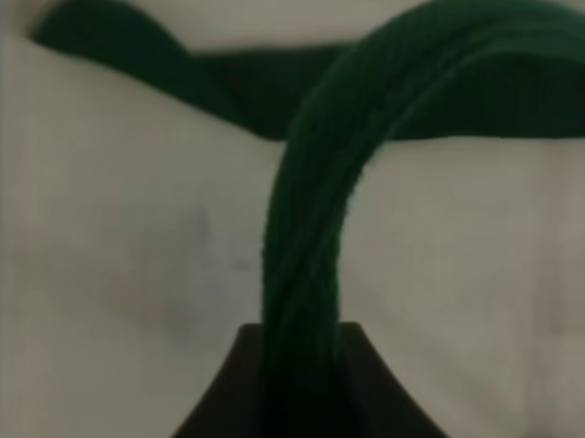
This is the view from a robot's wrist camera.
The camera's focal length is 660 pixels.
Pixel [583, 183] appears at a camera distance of 35.0 centimeters.
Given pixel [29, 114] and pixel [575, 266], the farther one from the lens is pixel [575, 266].
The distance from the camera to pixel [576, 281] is 35.5 centimeters.
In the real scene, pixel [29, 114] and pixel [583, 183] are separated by 27.6 centimeters, point to point.
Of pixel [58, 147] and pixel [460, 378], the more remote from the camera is pixel [460, 378].
